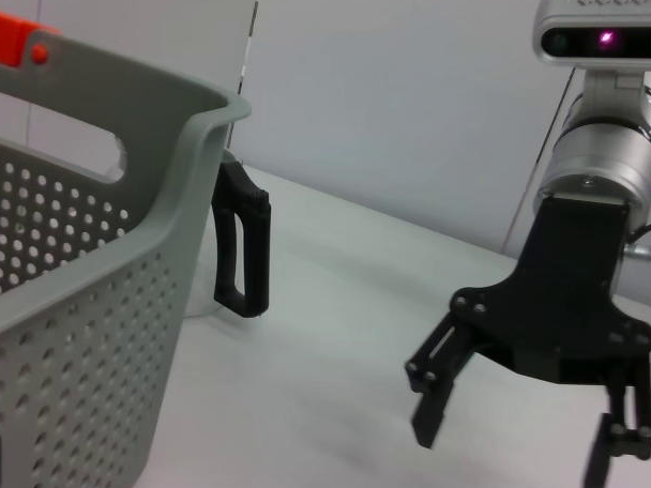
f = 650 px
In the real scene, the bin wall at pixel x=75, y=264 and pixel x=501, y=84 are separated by 0.697 m, point to point.
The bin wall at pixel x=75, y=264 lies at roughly 0.184 m from the camera.
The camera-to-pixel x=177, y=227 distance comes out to 0.247 m.
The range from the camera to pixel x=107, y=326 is 0.218 m.
